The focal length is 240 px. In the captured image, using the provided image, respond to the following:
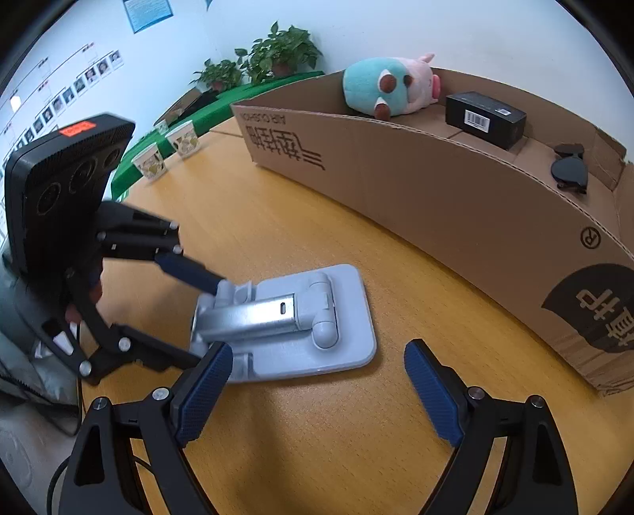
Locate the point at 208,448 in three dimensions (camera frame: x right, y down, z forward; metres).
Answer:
(-0.065, 0.103, 0.107)

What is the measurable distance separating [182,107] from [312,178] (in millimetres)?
1440

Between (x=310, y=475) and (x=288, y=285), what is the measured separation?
0.110 meters

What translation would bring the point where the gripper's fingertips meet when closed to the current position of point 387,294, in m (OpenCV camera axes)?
(0.041, -0.025, 0.013)

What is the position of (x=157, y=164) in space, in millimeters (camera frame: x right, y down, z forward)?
(-342, -237, 404)

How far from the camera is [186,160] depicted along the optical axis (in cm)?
41.3

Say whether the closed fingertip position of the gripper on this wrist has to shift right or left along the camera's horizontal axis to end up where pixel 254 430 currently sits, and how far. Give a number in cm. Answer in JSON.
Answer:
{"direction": "left", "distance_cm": 3.5}

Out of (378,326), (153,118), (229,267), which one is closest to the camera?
(378,326)

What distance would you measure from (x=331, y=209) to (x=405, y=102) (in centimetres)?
21.3

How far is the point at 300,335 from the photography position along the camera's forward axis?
125mm

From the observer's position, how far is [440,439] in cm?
8.7

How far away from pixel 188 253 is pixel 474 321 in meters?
0.240

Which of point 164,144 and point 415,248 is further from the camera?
point 164,144

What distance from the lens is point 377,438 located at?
0.317ft

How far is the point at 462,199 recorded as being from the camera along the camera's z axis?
0.092 meters

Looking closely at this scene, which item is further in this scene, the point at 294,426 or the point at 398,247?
the point at 398,247

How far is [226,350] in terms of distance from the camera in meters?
0.104

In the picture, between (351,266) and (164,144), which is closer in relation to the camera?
(351,266)

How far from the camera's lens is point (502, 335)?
107 mm

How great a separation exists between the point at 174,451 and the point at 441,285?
152 mm

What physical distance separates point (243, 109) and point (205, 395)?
24.4cm

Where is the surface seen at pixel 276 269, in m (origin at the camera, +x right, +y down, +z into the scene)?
(-0.029, -0.004, 0.174)

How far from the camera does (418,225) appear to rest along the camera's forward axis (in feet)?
0.437

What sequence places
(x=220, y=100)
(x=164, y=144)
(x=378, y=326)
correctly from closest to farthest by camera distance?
(x=378, y=326)
(x=164, y=144)
(x=220, y=100)

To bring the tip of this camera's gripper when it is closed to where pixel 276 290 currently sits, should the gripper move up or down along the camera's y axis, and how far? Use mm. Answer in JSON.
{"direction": "up", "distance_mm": 27}

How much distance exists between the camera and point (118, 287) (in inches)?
8.57

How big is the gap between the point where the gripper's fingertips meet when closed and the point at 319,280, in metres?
0.034
